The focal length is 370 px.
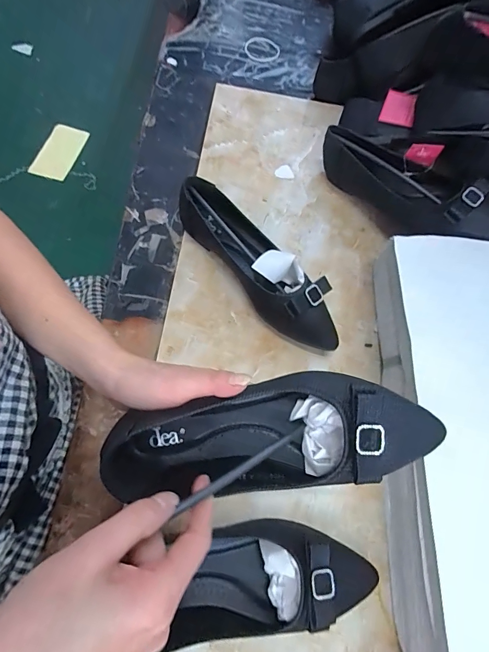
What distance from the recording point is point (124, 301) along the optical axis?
453 mm

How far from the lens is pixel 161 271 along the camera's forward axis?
0.475 metres

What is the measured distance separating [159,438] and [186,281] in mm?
212

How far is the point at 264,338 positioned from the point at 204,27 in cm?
61.2

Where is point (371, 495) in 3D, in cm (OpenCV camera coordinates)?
(13.2, 17.6, 38.8)

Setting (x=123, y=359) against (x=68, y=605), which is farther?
(x=123, y=359)

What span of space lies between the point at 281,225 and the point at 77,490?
0.395 m

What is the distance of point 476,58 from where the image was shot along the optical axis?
0.441m

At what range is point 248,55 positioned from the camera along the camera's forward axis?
2.155 feet

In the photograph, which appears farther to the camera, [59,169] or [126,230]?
[59,169]

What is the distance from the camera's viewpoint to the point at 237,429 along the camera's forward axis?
308 mm

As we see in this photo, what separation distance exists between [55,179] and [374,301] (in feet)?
4.687

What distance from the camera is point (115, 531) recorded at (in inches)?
8.05

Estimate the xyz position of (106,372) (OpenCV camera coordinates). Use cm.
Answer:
(-10.8, 3.7, 29.3)

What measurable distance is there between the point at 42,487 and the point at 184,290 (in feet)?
0.831

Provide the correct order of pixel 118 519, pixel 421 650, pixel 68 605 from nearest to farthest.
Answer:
pixel 68 605 < pixel 118 519 < pixel 421 650

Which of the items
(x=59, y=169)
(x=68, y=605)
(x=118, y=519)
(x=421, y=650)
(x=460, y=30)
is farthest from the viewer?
(x=59, y=169)

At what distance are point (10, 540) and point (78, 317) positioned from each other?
222mm

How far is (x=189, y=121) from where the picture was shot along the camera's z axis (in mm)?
579

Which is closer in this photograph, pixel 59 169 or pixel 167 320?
pixel 167 320

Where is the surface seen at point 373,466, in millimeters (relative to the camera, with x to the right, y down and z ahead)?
(90, 98, 260)

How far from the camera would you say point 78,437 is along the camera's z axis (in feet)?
1.275

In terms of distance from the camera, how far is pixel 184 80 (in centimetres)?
61.5
